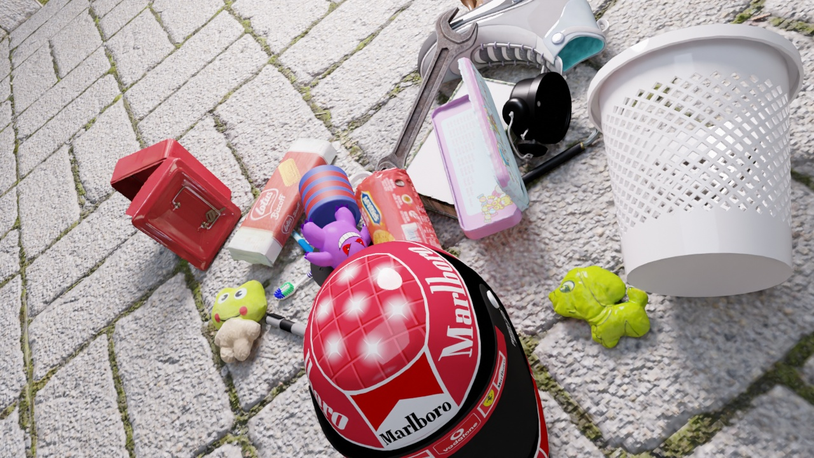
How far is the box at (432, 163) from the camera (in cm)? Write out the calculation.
Opposite edges: (485, 78), (427, 210)
True size ~ 19.5 cm
Size in the image = sqrt((485 - 427)**2 + (210 - 78)**2) = 144 px
Focal length ~ 580 px
Distance = focal length * true size / size in the image = 580 * 19.5 / 144 = 78.5 cm
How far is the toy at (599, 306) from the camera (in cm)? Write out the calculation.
Opposite edges: (565, 274), (646, 333)
True size ~ 10.4 cm
Size in the image = sqrt((646 - 565)**2 + (333 - 274)**2) = 100 px
Distance = focal length * true size / size in the image = 580 * 10.4 / 100 = 60.3 cm
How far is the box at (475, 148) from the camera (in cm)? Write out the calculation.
Opposite edges: (459, 59), (518, 223)
True size ~ 20.9 cm
Size in the image = sqrt((518 - 459)**2 + (223 - 59)**2) = 174 px
Distance = focal length * true size / size in the image = 580 * 20.9 / 174 = 69.7 cm
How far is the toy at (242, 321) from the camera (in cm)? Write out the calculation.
Opposite edges: (243, 283), (243, 361)
True size ~ 10.8 cm
Size in the image = 361 - 283 = 78 px
Distance = focal length * true size / size in the image = 580 * 10.8 / 78 = 80.3 cm
